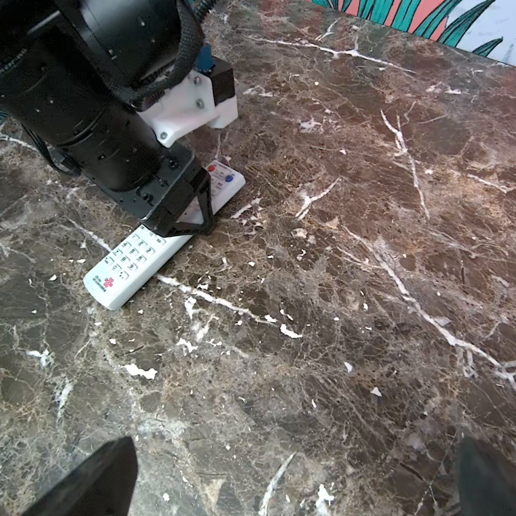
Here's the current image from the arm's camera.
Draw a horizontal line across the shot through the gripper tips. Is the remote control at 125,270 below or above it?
above

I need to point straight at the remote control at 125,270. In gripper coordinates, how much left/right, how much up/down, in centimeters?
left by 16.0, then down by 6.3

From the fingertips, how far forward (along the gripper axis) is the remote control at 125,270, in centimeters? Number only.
23.2

